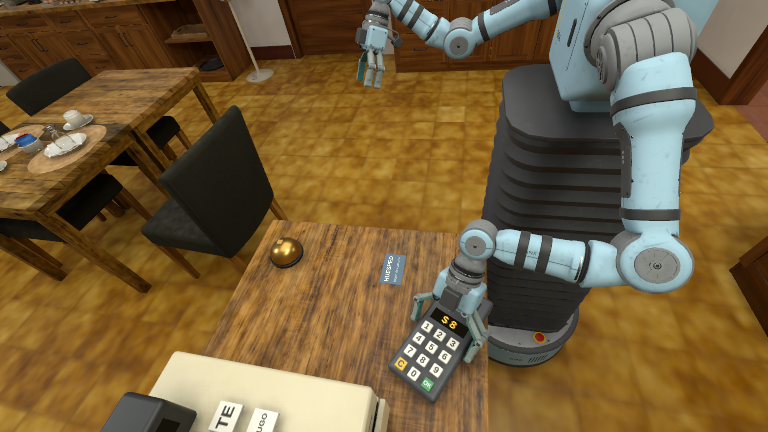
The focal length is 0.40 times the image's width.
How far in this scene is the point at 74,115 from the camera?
175.2 cm

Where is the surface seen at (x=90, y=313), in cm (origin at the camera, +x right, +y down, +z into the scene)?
(-173.8, 57.7, 190.3)

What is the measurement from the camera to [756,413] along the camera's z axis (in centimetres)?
123.6

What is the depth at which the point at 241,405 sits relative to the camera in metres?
0.49

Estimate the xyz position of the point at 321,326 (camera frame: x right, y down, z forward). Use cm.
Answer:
(-14.2, 25.0, 72.8)

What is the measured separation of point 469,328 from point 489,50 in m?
3.20

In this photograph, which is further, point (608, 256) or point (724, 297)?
point (724, 297)

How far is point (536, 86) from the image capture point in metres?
0.77

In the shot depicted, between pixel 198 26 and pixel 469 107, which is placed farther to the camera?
pixel 198 26

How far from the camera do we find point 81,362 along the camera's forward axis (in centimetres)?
170.6

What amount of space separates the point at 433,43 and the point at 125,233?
8.318 feet

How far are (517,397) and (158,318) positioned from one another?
191.4cm

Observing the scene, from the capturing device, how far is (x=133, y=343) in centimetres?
174.2

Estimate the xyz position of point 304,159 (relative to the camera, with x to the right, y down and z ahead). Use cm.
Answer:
(-65.4, -46.5, 264.5)

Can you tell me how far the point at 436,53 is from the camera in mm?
3217

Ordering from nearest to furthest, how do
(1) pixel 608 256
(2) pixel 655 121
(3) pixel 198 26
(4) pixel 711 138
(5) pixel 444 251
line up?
(2) pixel 655 121 < (1) pixel 608 256 < (5) pixel 444 251 < (4) pixel 711 138 < (3) pixel 198 26

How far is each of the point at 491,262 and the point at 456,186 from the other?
124.5 centimetres

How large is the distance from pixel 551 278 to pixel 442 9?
2817 mm

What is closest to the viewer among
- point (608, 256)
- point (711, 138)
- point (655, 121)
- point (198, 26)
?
point (655, 121)

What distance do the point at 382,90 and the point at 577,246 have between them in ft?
10.06

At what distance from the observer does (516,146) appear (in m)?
0.71

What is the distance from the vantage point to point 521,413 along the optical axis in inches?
52.19

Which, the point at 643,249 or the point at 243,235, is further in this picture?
the point at 243,235
